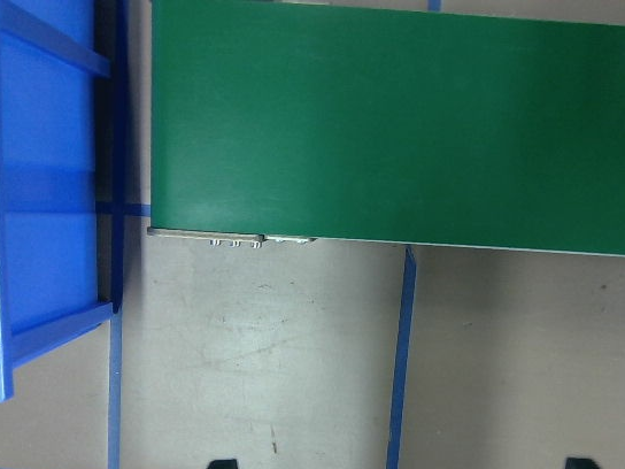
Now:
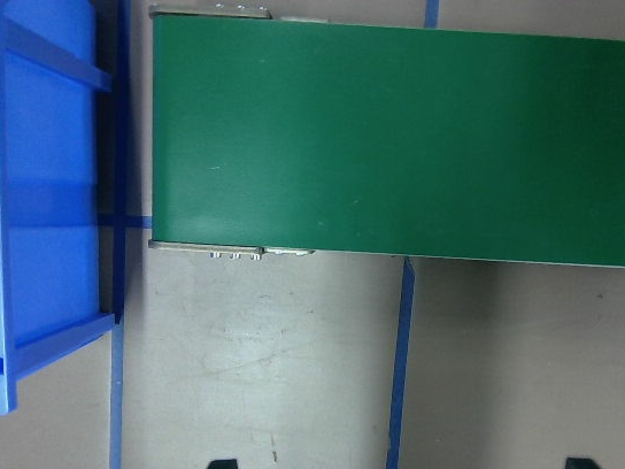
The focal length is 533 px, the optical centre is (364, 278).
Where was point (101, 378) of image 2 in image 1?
[99, 368]
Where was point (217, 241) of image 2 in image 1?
[217, 229]
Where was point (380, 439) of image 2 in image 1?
[381, 431]
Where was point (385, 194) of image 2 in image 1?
[388, 182]
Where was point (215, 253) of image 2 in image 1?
[215, 240]
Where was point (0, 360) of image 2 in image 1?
out of view
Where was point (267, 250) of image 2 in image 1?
[267, 237]
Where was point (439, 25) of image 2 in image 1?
[443, 8]
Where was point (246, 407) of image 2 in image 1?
[246, 398]
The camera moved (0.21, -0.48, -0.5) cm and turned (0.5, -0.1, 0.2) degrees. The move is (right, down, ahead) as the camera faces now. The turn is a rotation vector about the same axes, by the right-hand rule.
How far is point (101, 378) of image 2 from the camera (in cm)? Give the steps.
In image 1: (99, 368)
Lens distortion: small
With the camera's turn undone = (99, 368) rotated by (-0.5, 0.1, -0.2) degrees = (100, 374)
Disparity in y = 374 - 378 = -4 px, too small to triangulate
Estimated depth: about 45.2 cm
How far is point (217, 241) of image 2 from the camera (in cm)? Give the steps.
In image 1: (217, 229)
Lens distortion: small
With the camera's turn undone = (217, 229) rotated by (-0.5, 0.1, -0.2) degrees = (218, 234)
Disparity in y = 234 - 241 = -7 px, too small to triangulate
Estimated depth: about 36.7 cm
